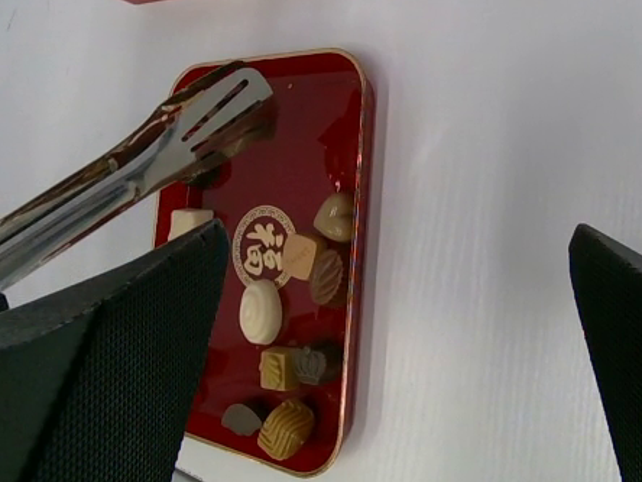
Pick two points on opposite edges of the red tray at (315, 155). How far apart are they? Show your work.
True size ≈ 23.8 cm
Edges: (245, 454), (272, 57)
Size in the image = √((272 - 245)² + (454 - 57)²) = 398 px
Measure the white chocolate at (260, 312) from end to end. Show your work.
True size ≈ 3.8 cm
Edges: (260, 280), (260, 343)
Size in the image = 343 - 280 = 63 px
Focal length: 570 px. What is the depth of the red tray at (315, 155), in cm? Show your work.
Depth = focal length × true size / size in the image = 570 × 23.8 / 398 = 34.1 cm
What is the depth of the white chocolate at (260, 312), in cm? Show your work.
Depth = focal length × true size / size in the image = 570 × 3.8 / 63 = 34.4 cm
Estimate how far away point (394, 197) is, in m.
0.318
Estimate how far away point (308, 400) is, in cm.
32.6
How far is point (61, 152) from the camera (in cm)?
48.6
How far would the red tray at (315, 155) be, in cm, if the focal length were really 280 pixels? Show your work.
Depth = focal length × true size / size in the image = 280 × 23.8 / 398 = 16.7 cm
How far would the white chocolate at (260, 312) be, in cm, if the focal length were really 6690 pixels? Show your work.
Depth = focal length × true size / size in the image = 6690 × 3.8 / 63 = 403.5 cm
